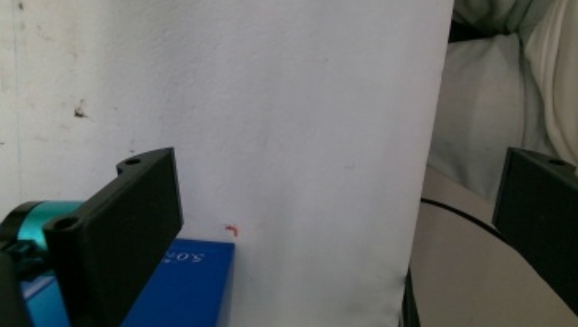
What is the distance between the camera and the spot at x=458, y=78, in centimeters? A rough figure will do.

Its depth is about 38 centimeters.

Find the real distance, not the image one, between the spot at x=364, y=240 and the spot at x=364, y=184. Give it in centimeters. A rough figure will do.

Approximately 5 centimeters.

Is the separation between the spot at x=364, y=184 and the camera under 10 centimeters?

no

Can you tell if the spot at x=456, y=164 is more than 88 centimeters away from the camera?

no

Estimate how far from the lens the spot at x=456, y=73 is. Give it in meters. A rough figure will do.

Around 0.39 meters.

